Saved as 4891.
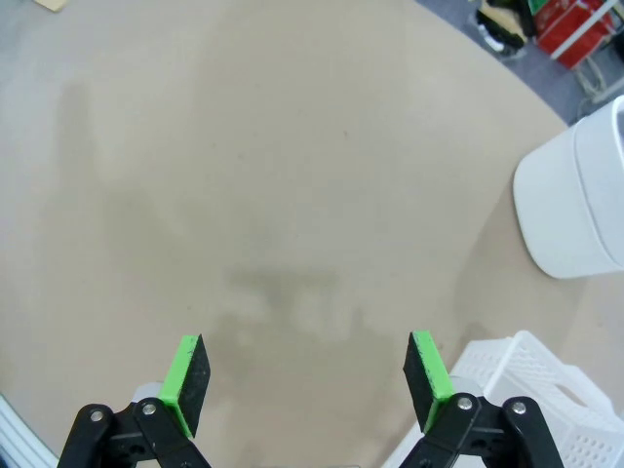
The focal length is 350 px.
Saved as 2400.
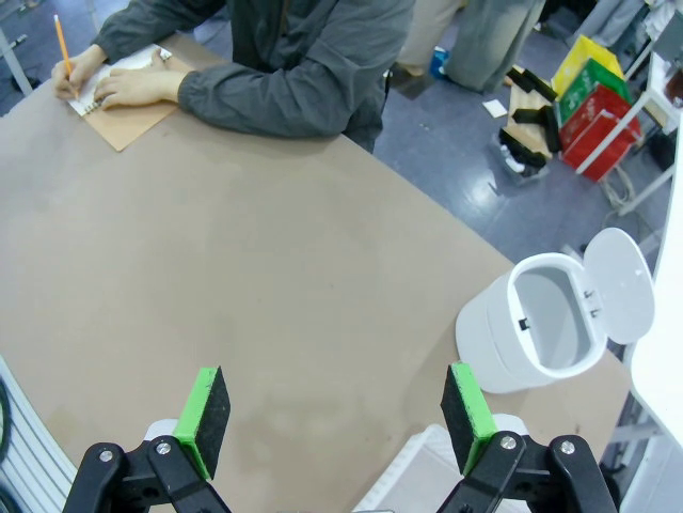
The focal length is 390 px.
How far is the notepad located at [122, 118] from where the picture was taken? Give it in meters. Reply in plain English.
Around 0.543 m.

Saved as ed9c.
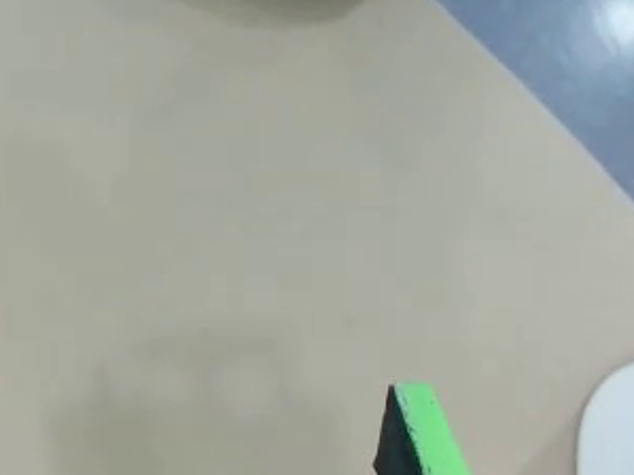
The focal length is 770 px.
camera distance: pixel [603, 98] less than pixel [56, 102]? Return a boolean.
False

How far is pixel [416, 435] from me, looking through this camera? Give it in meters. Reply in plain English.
0.121 m or so.

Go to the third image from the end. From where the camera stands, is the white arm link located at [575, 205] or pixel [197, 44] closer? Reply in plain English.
Pretty sure it's the white arm link located at [575, 205].

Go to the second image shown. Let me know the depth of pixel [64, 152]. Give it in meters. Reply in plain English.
Close to 0.506 m.

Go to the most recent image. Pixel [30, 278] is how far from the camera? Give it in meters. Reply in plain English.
Close to 0.443 m.

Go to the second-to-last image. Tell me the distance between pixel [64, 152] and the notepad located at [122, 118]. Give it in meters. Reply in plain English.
About 0.116 m, straight-line.

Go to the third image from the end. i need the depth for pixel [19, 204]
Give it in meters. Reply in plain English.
I'd estimate 0.247 m.

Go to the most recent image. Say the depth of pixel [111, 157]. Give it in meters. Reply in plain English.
The depth is 0.468 m.

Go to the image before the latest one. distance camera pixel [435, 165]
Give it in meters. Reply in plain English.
Around 1.718 m.

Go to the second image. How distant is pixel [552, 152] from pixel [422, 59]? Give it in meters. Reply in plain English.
I get 0.857 m.

